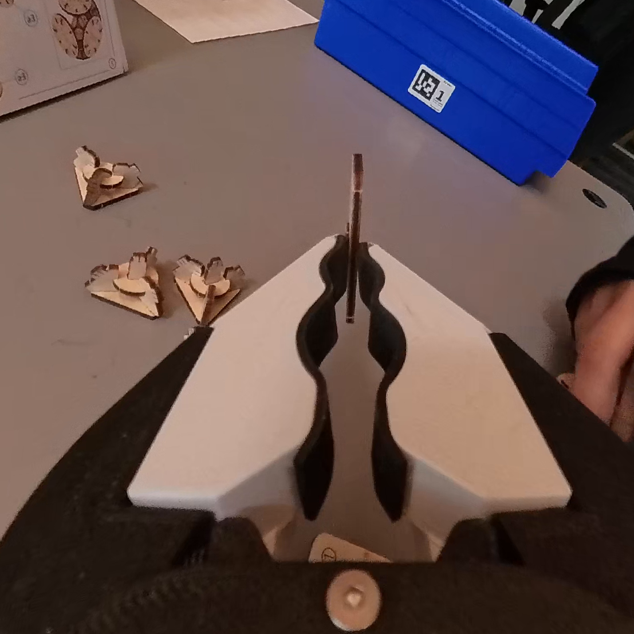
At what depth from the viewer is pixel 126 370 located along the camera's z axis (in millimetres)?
187

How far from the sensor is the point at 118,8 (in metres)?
0.356

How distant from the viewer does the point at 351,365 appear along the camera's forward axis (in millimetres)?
229

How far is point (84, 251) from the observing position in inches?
8.39

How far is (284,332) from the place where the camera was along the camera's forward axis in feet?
0.314

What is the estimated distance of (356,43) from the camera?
0.443 m

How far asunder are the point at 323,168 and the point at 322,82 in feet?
0.475

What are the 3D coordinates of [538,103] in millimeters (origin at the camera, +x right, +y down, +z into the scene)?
(203, -196, 389)

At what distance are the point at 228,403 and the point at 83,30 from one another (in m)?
0.281

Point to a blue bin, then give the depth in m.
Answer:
(454, 51), 0.399 m

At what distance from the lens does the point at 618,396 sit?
210mm

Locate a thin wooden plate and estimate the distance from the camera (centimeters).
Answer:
[355, 206], 13.7 centimeters

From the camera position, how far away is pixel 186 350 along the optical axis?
0.305 ft

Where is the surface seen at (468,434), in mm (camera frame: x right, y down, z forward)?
(24, 18, 73)
